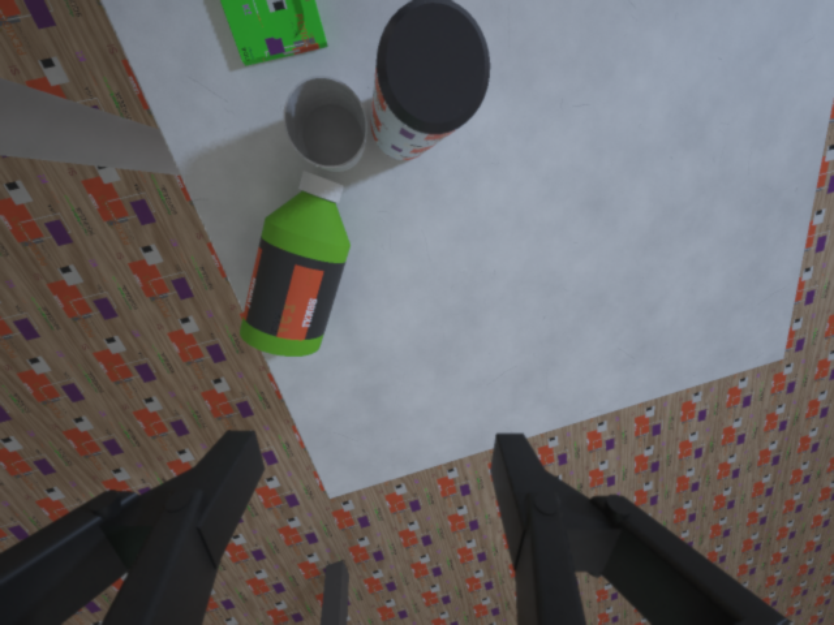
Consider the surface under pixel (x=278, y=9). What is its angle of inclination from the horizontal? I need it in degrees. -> 0 degrees
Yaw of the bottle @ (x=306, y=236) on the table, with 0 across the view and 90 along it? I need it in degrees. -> 70 degrees
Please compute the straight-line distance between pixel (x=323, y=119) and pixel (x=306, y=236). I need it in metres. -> 0.10 m
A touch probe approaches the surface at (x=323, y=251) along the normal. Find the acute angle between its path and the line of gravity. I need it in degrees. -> 30 degrees
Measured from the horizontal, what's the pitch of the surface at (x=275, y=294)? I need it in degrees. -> 15 degrees
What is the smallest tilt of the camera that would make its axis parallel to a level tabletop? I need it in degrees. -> 69 degrees
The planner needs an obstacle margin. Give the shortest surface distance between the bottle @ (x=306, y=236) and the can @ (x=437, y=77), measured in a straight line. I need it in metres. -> 0.04 m
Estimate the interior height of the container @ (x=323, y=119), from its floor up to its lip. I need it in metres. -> 0.06 m
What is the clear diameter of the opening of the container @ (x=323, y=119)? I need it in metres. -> 0.05 m
